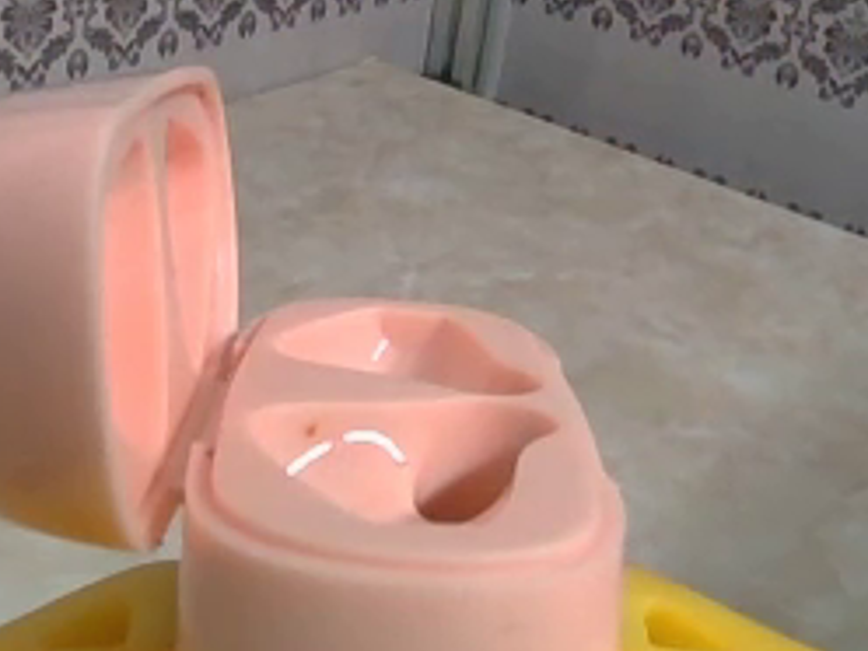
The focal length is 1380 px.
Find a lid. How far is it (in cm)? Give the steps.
Pixel: (47, 239)
Edges: (42, 92), (42, 530)
Size in pixels = 530 - 92 = 438 px
Real size ≈ 2.3 cm
Depth = focal length * real size / size in pixels = 1380 * 2.3 / 438 = 7.2 cm
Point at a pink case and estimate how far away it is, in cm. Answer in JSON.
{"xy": [404, 547], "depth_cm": 5.7}
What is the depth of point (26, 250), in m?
0.07
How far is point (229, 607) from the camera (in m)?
0.06
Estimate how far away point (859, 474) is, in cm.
48.1
